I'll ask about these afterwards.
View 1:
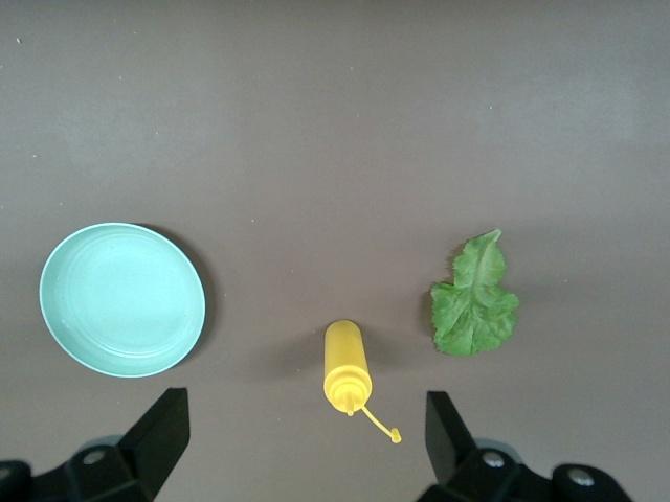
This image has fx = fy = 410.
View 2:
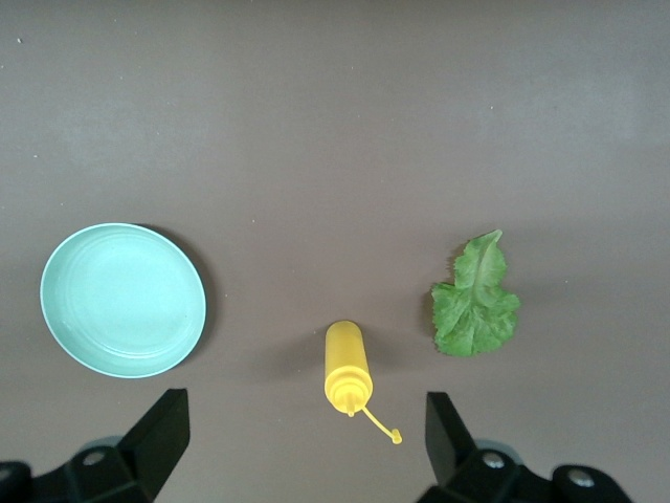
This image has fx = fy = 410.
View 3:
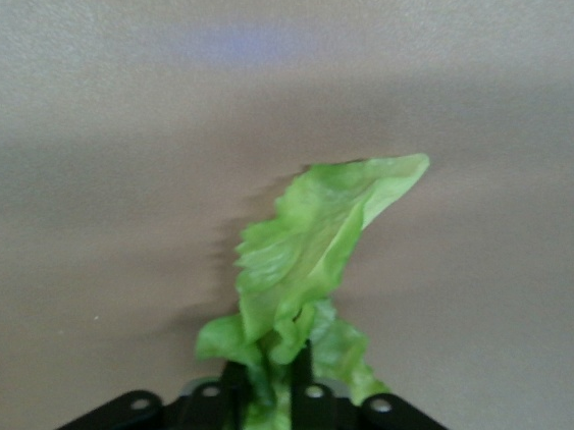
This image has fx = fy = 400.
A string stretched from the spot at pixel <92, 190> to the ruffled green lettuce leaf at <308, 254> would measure 3.1 in.
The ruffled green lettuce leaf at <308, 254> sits 5.2 in from the camera.
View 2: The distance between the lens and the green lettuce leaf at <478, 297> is 20.1 in.
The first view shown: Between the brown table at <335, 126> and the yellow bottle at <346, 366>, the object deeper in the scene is the brown table.
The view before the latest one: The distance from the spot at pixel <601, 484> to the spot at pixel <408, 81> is 18.0 in.
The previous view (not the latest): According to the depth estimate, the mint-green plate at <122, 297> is 20.1 in from the camera.
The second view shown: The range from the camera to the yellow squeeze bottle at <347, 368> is 15.4 in.
